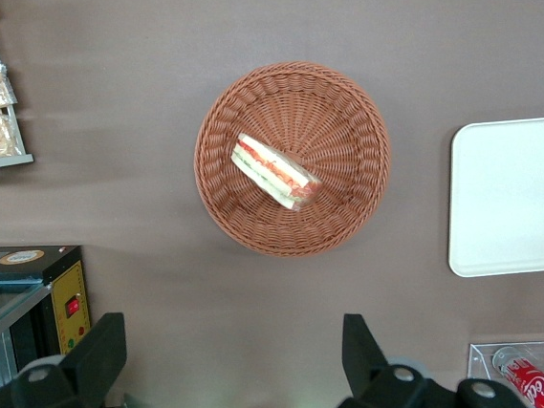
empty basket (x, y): not in frame
cream tray visible: yes
the spot at pixel (521, 26) depth value: 58 centimetres
pixel of the round reddish-brown wicker basket: (339, 110)
sandwich pixel: (274, 173)
viewer distance to the spot at pixel (101, 377): 13 centimetres
